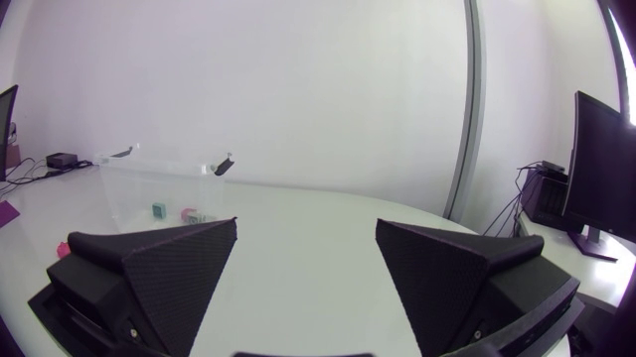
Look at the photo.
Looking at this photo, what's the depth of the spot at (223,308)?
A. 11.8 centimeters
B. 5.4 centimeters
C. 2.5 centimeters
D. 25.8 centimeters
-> D
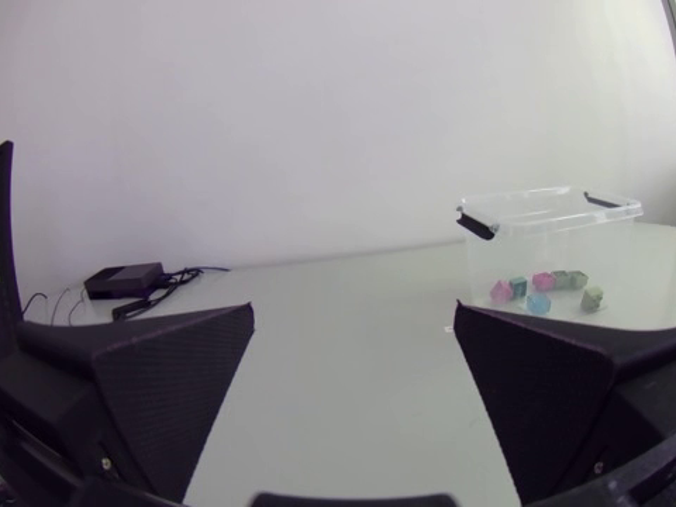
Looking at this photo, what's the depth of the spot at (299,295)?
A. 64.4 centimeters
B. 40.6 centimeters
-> A
